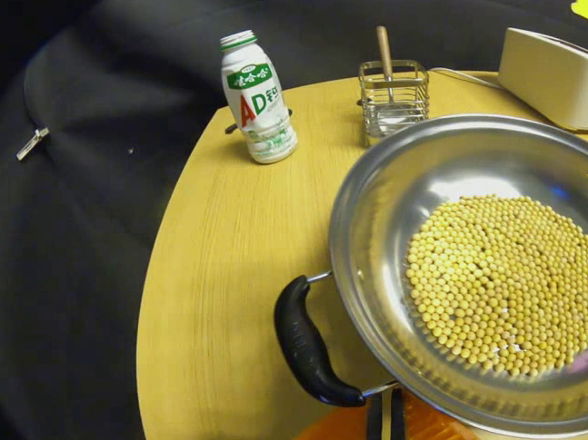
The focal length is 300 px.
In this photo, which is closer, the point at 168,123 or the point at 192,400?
the point at 192,400

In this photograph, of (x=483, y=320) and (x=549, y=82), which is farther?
(x=549, y=82)

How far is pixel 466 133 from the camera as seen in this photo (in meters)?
0.208

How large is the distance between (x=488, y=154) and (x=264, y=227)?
226 mm

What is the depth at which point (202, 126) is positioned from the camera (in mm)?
638

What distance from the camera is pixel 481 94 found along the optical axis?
40.6 cm

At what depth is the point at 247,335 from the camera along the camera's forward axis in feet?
0.686

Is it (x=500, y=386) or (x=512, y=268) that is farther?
(x=512, y=268)

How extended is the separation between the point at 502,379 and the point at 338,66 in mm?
703

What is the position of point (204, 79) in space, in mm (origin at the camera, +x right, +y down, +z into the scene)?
(-219, -347, 551)

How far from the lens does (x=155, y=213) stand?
0.715 metres

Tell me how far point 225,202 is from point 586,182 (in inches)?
14.89

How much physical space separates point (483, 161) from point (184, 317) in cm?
31.1

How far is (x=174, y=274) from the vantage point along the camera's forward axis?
277 mm

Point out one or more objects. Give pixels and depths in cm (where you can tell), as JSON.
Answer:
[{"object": "cream toaster", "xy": [561, 78], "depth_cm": 23.9}, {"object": "wire holder", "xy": [393, 101]}, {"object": "round wooden table", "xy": [214, 308], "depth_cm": 23.5}, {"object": "white drink bottle", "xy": [256, 98], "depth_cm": 29.3}]

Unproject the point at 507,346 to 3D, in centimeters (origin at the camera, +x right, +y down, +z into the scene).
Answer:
(13.0, 8.9, 12.9)

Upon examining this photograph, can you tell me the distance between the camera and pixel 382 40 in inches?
12.05

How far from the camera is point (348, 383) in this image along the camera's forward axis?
0.518ft
